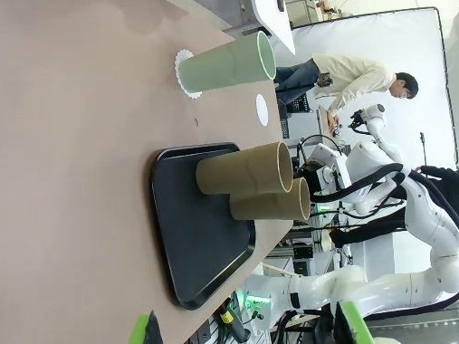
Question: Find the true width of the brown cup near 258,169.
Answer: 73 millimeters

